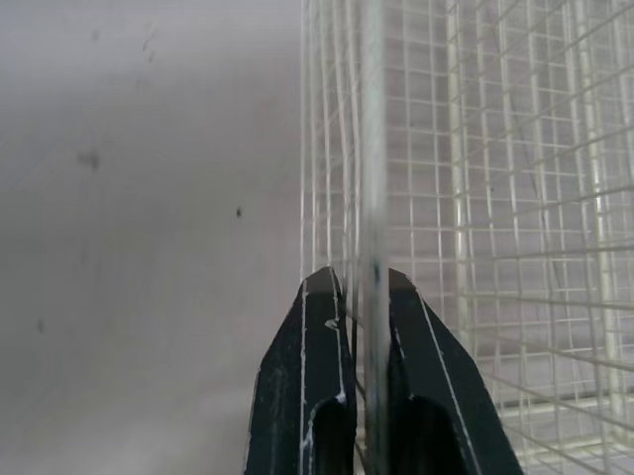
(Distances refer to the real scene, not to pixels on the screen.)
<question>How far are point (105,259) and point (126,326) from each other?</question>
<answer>Roughly 25 millimetres in a straight line.</answer>
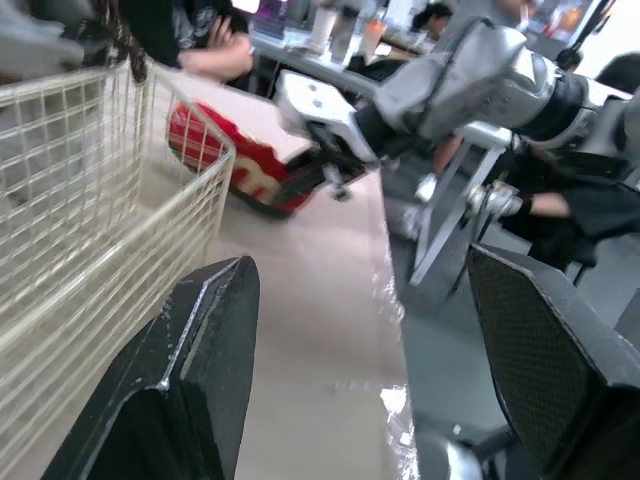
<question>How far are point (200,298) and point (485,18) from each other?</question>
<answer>Roughly 313 millimetres in a straight line.</answer>
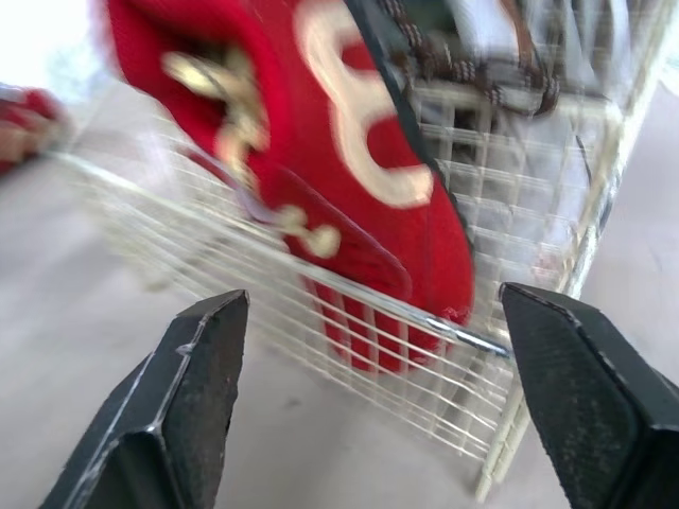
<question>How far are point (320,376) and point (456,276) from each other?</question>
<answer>Roughly 107 millimetres in a straight line.</answer>
